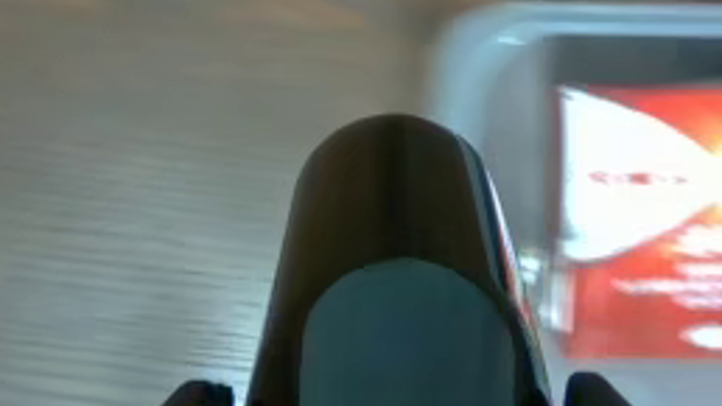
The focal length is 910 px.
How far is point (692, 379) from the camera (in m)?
0.329
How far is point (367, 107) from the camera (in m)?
0.304
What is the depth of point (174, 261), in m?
0.309
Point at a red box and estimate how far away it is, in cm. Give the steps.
Location: (673, 147)
Edge pixels: (668, 88), (668, 357)
Size in the image = 357 − 88 = 269 px
Real size ≈ 8.5 cm
Distance = focal length × real size / size in the image = 910 × 8.5 / 269 = 28.8 cm
